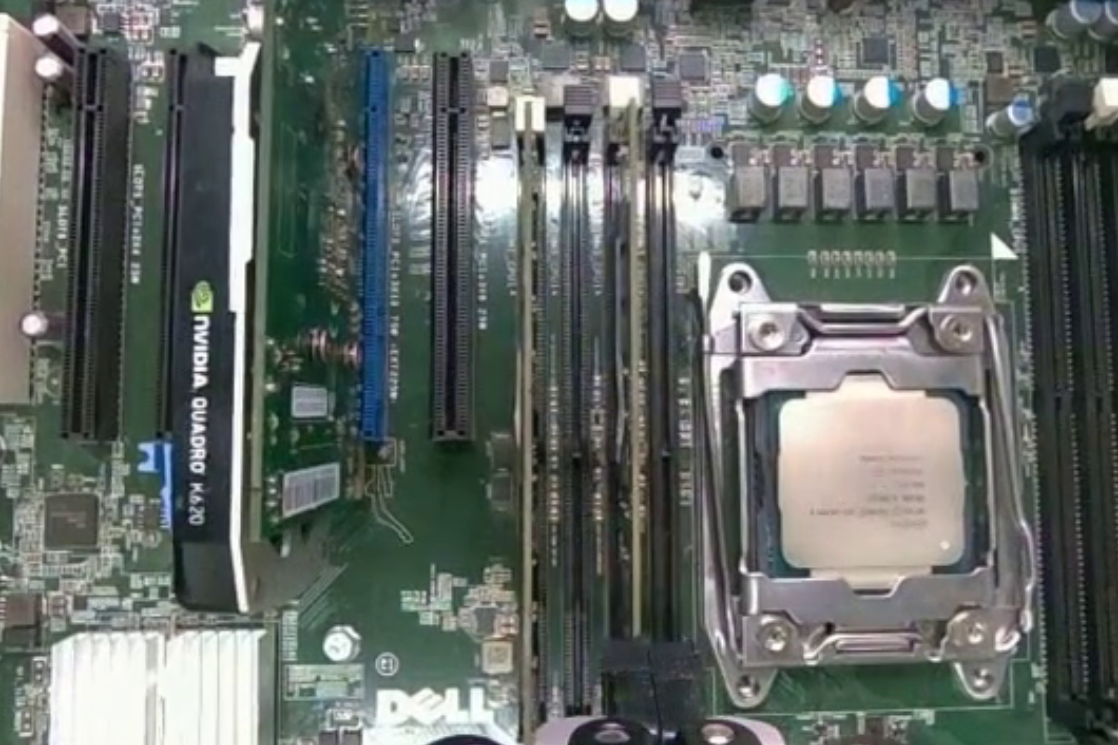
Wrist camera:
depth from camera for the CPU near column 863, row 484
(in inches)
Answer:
7.5 inches
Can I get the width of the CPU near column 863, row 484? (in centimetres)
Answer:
4.4 centimetres
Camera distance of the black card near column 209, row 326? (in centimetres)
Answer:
12.5 centimetres
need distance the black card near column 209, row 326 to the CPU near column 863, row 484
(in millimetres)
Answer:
140 millimetres
